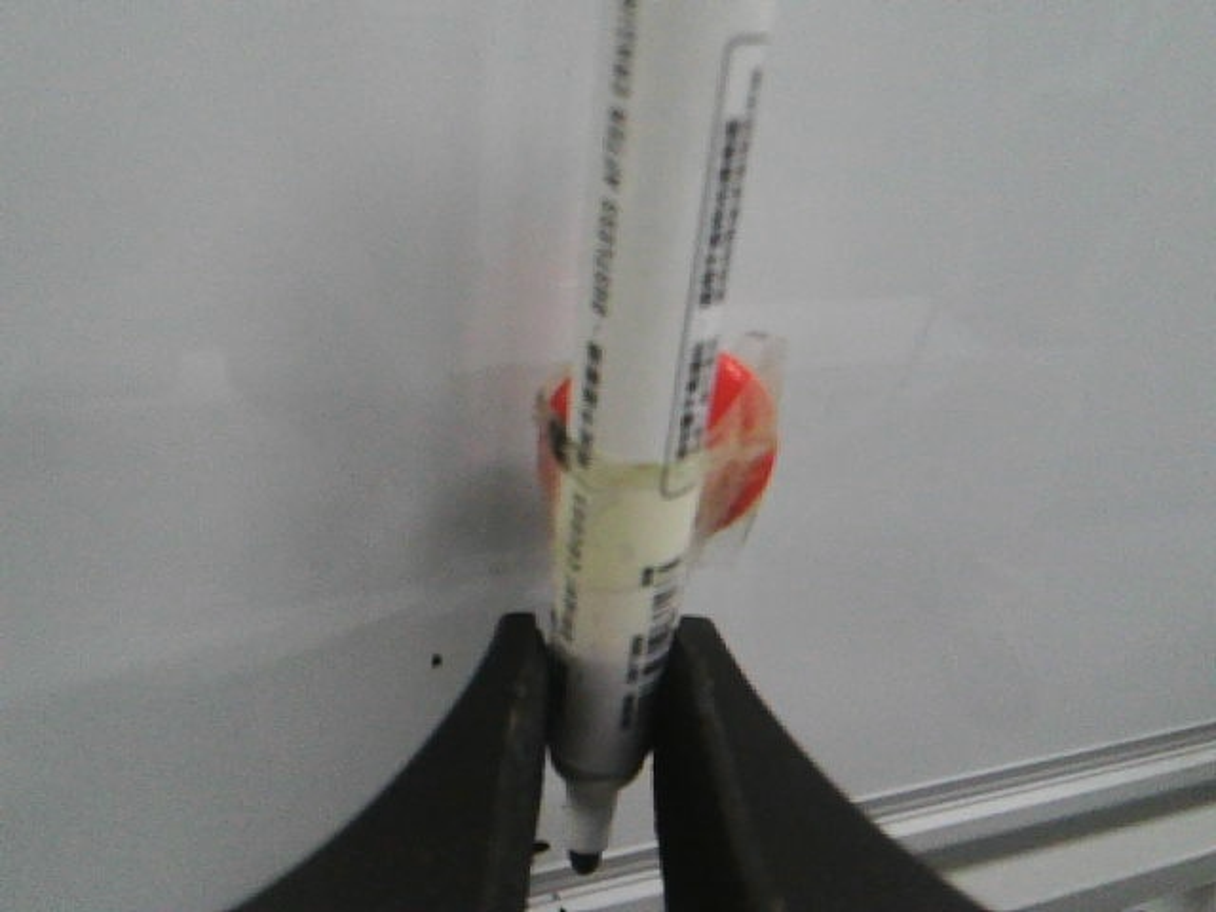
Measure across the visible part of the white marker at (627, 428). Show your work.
Physical size ≈ 1.3 cm
Opposite edges: (570, 421), (702, 439)
Size in the image = √((702 - 570)² + (439 - 421)²) = 133 px
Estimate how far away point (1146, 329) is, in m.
0.15
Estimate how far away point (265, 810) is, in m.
0.15
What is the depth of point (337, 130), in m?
0.10
